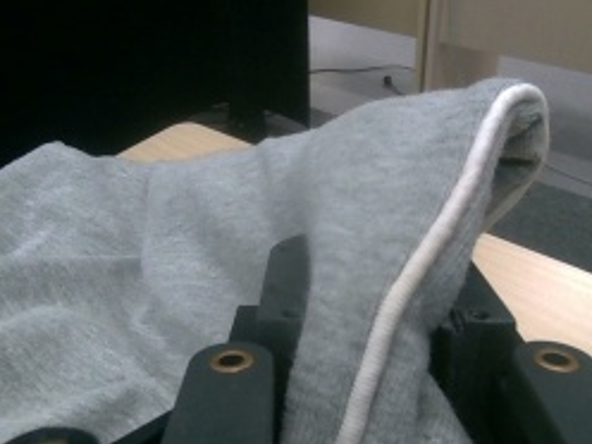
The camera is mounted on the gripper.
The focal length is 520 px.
**Question:** is point <399, 254> closer than 7 inches to the camera
**Answer:** Yes

**Question:** is point <108, 282> closer than 13 inches to the camera
**Answer:** Yes

**Question:** is point <574, 41> closer than 30 inches to the camera
**Answer:** No

**Question:** is point <440, 20> closer than 30 inches to the camera
**Answer:** No

**Question:** is point <194, 330> closer than 8 inches to the camera
**Answer:** Yes

**Question:** is point <330, 79> closer than 50 inches to the camera
**Answer:** No

